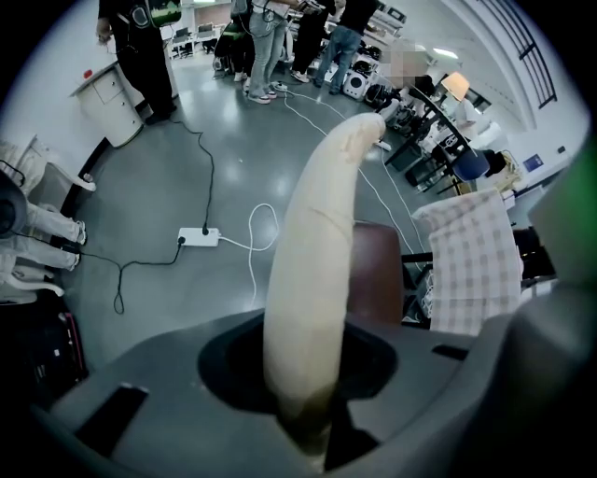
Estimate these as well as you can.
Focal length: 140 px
point x=412, y=287 range from camera	0.863 m.
camera range to point x=281, y=208	0.860 m.
camera depth of point x=215, y=118	0.954 m.
deeper object, point x=219, y=287 vs point x=264, y=175	Point x=264, y=175.
point x=405, y=231 distance from viewpoint	1.021 m.
depth to point x=177, y=280	0.651 m.
dist point x=177, y=280 to point x=405, y=231	1.677 m.
